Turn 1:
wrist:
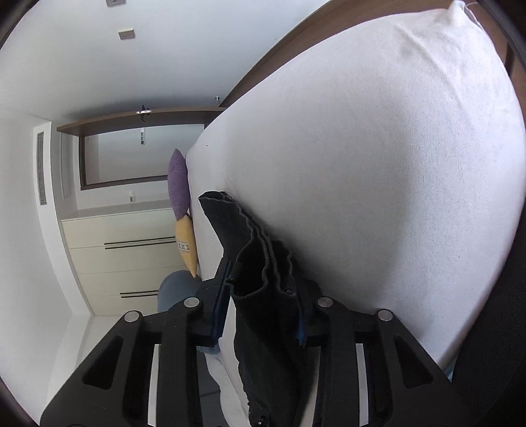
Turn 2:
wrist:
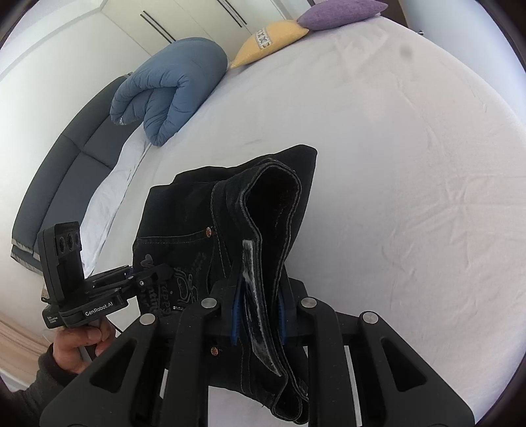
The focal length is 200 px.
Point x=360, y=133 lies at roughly 22 cm from the camera.
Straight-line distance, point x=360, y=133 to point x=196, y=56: 98 cm.
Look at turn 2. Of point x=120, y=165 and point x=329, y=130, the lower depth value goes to point x=329, y=130.
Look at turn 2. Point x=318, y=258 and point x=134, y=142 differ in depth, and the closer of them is point x=318, y=258.
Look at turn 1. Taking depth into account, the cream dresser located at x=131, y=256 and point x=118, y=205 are 70 cm apart.
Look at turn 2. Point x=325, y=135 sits 25 cm from the camera.
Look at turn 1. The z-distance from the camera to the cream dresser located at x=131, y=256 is 212 cm.
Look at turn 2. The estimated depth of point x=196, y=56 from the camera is 75 cm.
